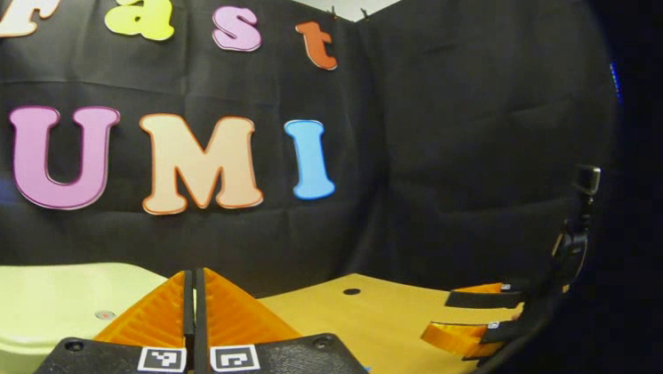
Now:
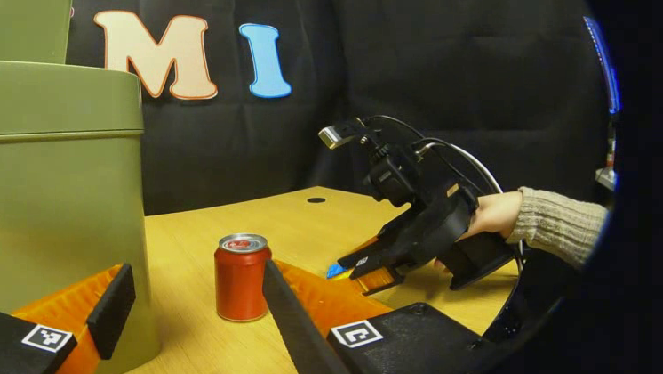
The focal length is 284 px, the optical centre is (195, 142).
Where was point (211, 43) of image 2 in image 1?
[258, 146]
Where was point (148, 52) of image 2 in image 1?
[196, 162]
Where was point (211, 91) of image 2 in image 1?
[257, 198]
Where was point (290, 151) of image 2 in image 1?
[329, 250]
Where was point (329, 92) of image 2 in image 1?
[370, 184]
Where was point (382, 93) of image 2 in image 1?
[422, 182]
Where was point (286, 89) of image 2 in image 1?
[330, 188]
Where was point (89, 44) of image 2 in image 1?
[136, 155]
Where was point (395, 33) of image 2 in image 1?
[436, 118]
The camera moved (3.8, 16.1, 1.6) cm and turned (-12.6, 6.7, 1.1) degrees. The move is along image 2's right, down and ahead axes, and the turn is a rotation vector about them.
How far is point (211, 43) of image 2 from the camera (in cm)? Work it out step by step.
Match in image 1: (258, 146)
Lens distortion: too large to triangulate
Estimated depth ≈ 80.1 cm
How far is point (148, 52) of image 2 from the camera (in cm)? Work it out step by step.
Match in image 1: (196, 162)
Lens distortion: too large to triangulate
Estimated depth ≈ 72.7 cm
